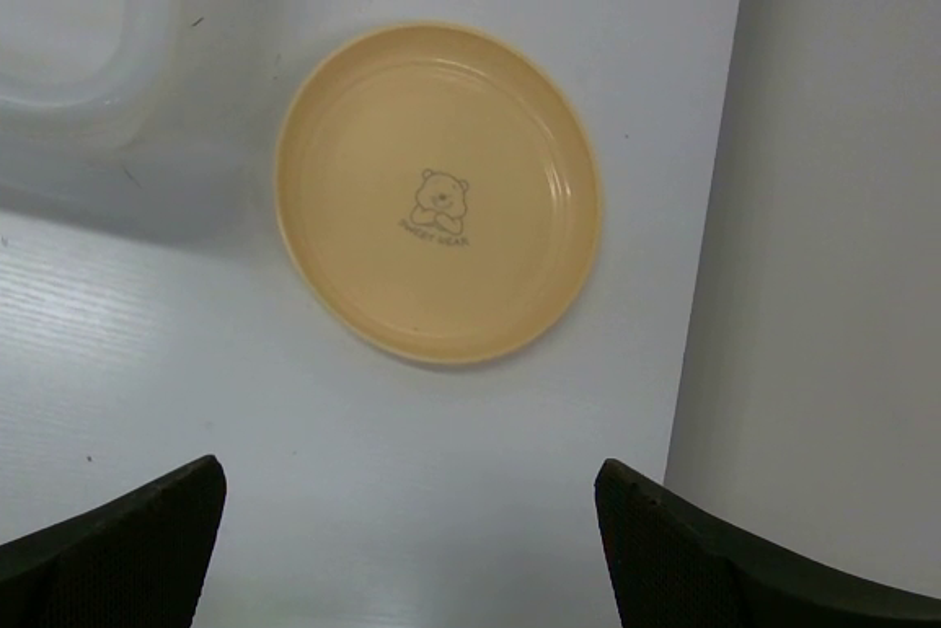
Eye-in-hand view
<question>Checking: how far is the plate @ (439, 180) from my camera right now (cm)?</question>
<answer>39 cm</answer>
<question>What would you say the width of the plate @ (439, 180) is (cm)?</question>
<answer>20 cm</answer>
